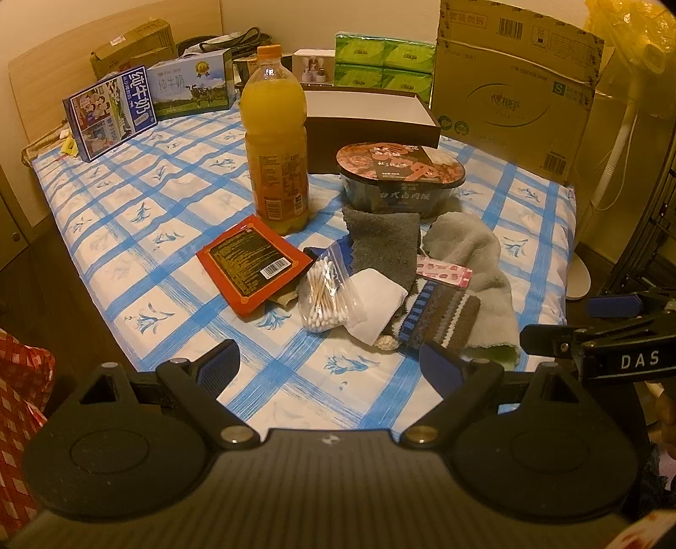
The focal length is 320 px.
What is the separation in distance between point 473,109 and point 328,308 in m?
0.66

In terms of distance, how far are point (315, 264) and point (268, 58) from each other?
0.875 feet

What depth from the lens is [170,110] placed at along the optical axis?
2.923ft

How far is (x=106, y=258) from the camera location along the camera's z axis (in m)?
0.44

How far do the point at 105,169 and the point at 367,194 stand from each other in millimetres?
721

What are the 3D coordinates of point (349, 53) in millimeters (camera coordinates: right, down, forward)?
(51, -575, 708)

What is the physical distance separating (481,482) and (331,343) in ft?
1.03

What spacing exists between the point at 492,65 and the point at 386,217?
541 millimetres

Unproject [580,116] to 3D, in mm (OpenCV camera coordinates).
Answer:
(572, -346, 488)

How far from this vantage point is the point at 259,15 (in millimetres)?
1359

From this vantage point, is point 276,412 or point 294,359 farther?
point 294,359

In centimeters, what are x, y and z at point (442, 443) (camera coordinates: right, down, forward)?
(2.4, 3.8, 5.7)

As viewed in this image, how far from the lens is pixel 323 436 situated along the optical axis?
60mm

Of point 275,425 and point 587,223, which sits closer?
point 275,425

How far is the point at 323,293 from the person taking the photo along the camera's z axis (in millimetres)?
358

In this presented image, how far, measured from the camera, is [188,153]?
2.278 feet

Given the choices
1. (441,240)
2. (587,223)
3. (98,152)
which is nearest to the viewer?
(441,240)

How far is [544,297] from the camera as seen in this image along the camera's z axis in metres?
0.39

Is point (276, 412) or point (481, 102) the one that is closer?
point (276, 412)

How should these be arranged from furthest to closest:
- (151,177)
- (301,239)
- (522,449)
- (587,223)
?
(587,223), (151,177), (301,239), (522,449)

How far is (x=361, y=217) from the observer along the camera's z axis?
391mm

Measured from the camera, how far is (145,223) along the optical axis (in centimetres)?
50.1

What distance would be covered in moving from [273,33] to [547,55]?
1507mm
